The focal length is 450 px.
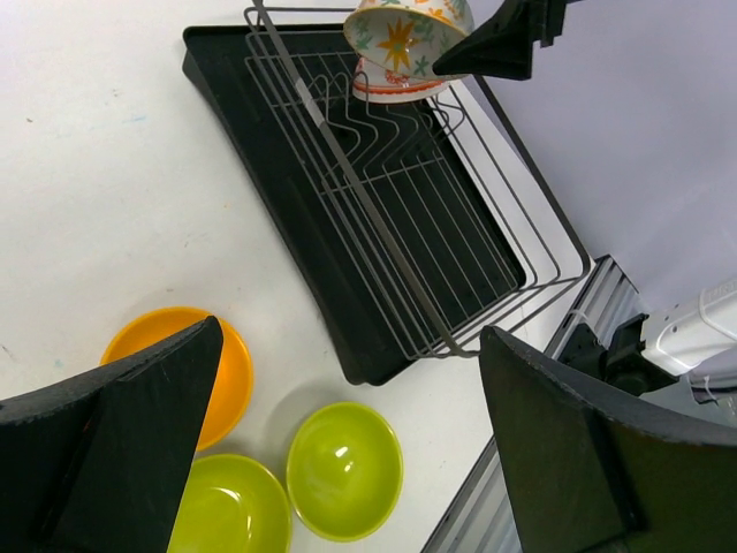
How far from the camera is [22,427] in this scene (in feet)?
0.21

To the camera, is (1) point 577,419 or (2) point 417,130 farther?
(2) point 417,130

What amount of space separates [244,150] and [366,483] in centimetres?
34.5

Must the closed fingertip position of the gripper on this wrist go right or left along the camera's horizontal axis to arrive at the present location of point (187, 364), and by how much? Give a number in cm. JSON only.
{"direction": "left", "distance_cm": 4.3}

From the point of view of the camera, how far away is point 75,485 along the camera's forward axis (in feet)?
0.25

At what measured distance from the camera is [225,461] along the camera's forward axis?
13.67 inches

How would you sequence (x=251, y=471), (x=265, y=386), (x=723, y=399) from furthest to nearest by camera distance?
(x=723, y=399) > (x=265, y=386) > (x=251, y=471)

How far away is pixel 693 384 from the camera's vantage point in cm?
81.7

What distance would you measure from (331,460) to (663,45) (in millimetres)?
681

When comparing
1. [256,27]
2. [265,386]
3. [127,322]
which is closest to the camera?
[127,322]

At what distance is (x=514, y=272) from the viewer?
592 mm

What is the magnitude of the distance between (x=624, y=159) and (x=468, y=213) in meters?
0.34

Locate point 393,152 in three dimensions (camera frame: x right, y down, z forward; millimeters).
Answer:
(31, -151, 536)

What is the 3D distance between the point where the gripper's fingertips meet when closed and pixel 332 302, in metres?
0.31

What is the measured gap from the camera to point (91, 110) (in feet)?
1.41

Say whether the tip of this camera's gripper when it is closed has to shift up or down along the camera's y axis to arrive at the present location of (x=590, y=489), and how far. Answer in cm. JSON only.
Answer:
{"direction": "down", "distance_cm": 1.7}

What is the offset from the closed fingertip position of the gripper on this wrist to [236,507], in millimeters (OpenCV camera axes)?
(-103, 172, 224)

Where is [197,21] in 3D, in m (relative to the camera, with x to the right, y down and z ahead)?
(-0.200, -0.305, 0.526)

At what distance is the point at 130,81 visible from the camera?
460 mm

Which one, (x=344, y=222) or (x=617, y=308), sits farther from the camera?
(x=617, y=308)

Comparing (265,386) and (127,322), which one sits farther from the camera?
(265,386)

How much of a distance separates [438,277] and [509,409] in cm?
40.0

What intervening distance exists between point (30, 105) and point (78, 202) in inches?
3.97

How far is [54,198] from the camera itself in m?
0.39

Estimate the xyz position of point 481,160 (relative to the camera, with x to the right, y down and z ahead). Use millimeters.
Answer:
(184, -190, 721)

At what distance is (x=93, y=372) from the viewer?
98 mm

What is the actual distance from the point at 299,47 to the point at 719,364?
869mm
